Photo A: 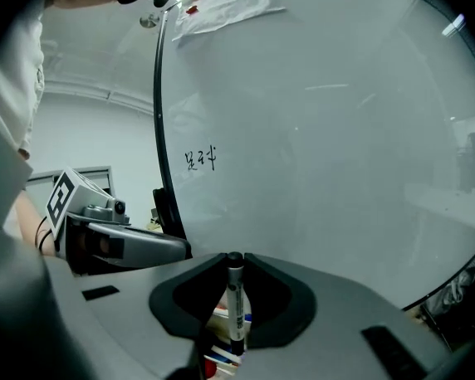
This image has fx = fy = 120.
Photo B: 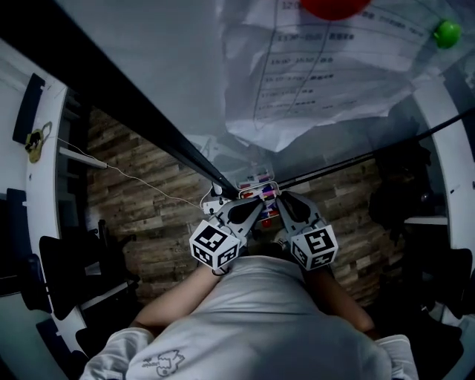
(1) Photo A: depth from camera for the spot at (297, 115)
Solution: Around 0.110 m.
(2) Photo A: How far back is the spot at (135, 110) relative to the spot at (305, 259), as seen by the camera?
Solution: It's 1.595 m farther away.
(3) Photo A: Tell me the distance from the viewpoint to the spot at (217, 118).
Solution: Depth: 0.139 m.
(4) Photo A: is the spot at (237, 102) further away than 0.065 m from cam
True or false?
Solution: true
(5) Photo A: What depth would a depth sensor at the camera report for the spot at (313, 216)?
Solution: Its depth is about 0.119 m.
